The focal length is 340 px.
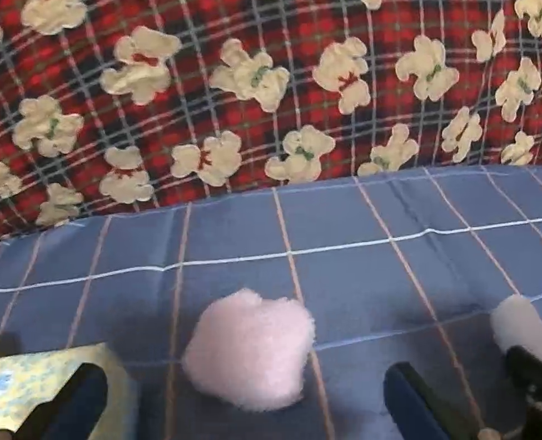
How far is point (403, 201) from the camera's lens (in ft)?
1.070

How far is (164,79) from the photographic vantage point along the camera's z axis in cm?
27.9

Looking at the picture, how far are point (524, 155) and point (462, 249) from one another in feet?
0.848

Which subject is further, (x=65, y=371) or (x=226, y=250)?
(x=226, y=250)

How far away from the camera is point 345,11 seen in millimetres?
272

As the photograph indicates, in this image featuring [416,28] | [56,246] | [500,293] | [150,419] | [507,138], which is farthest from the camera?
[507,138]

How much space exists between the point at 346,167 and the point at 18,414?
1.210ft

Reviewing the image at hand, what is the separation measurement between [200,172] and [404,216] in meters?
0.211

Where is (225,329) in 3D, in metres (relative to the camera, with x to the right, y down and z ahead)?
(-0.025, 0.060, 0.179)

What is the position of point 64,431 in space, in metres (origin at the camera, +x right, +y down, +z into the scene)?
(-0.056, 0.056, 0.067)

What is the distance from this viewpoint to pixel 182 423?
0.534 feet

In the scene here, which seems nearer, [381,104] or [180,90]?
[180,90]

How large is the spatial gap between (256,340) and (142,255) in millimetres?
162

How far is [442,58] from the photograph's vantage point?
30.1 centimetres

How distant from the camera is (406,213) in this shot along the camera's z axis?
0.309 metres

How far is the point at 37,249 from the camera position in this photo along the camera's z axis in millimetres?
313

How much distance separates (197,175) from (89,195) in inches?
4.77

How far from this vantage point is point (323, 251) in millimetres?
277

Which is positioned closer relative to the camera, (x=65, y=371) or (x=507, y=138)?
(x=65, y=371)

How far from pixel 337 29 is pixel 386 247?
207mm

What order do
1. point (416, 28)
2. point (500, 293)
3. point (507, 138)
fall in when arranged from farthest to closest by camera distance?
point (507, 138)
point (416, 28)
point (500, 293)

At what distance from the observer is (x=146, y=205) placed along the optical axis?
1.187 ft

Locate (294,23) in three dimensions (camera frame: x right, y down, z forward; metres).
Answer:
(0.024, -0.182, 0.274)
